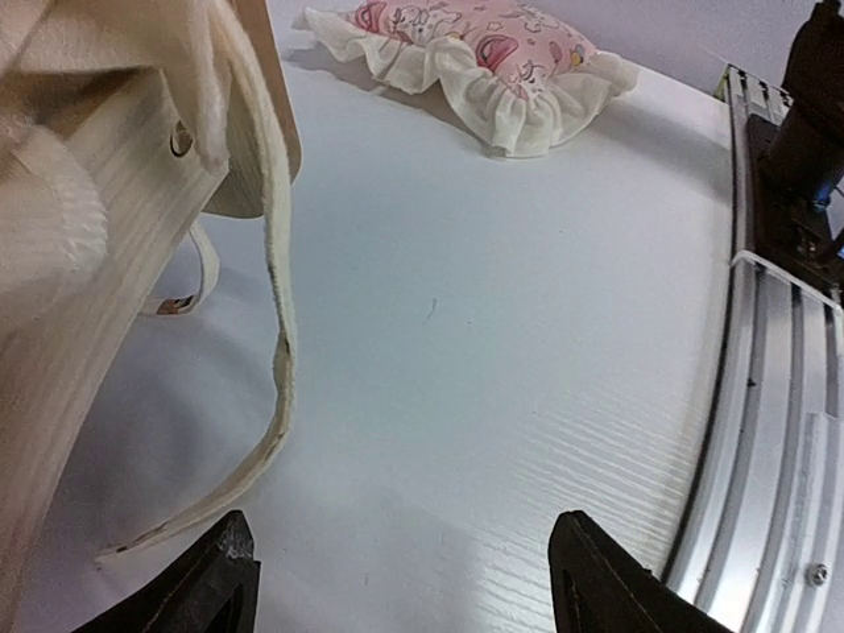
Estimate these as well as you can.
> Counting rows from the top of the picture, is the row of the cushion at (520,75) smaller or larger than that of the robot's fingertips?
Smaller.
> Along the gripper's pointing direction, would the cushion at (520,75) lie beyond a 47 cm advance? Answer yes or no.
No.
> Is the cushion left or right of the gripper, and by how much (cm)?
Right by 7.3 cm.
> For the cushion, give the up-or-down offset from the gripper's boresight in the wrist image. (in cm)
Up by 11.5 cm.
